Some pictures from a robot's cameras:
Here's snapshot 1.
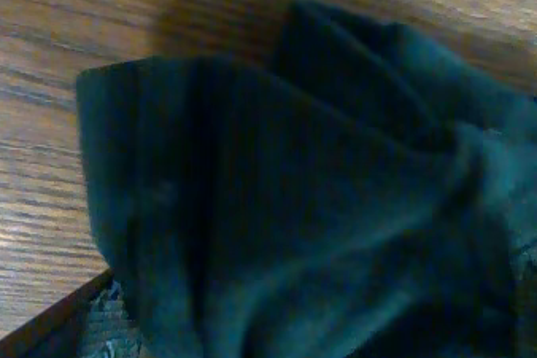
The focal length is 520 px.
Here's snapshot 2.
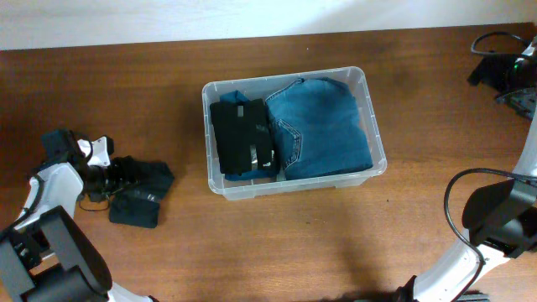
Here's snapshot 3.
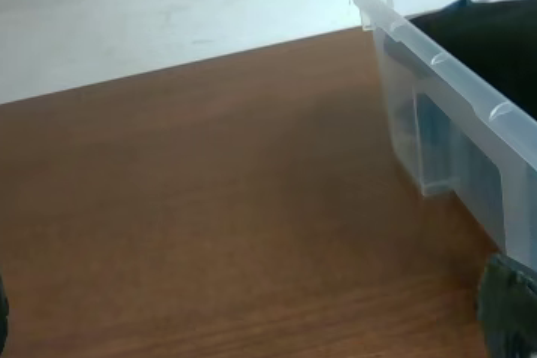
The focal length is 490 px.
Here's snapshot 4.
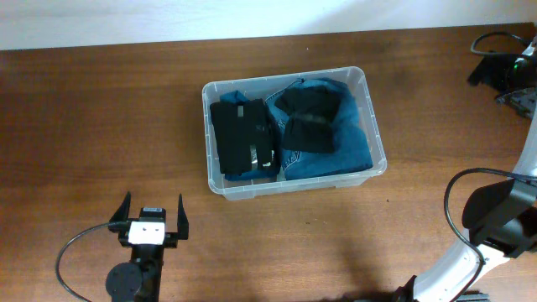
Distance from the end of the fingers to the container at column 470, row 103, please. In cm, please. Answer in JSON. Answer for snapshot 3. {"answer_cm": 14.6}
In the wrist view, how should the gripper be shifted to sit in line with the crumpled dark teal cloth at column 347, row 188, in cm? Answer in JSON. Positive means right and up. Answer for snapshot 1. {"right_cm": 0.4, "up_cm": 2.1}
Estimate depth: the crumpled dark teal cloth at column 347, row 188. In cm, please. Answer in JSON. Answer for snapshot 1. {"answer_cm": 8.9}
